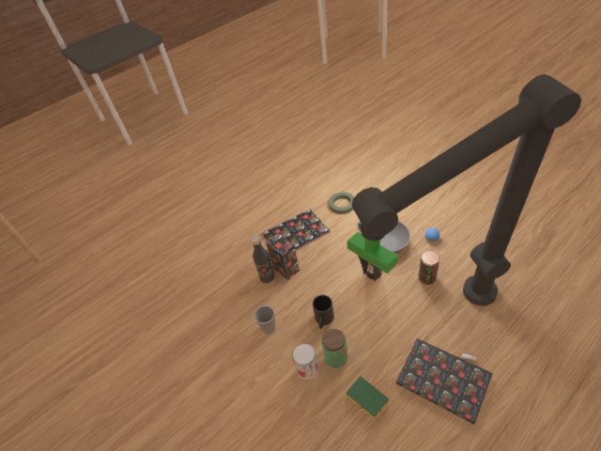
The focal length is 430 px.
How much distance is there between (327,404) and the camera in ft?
4.33

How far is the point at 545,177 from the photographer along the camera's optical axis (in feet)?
6.10

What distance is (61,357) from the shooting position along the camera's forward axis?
1550 millimetres

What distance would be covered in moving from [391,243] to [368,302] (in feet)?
0.94

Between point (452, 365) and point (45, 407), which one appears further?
point (45, 407)

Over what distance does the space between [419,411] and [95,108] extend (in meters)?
2.42

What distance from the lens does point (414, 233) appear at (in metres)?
1.74

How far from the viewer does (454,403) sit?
1.26m

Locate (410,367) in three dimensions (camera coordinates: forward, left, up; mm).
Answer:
(1345, -347, -448)

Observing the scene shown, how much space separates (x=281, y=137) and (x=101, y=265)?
109.2 centimetres

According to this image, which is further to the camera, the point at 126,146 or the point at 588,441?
the point at 126,146

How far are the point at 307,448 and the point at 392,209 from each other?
749 millimetres

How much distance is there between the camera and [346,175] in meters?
2.03

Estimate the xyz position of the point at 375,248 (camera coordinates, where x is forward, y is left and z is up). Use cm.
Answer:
(112.5, -19.7, -6.1)

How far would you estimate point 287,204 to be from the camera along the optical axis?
1944mm

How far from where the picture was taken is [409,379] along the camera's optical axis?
132.1 cm

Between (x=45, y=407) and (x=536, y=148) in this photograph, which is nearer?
(x=536, y=148)
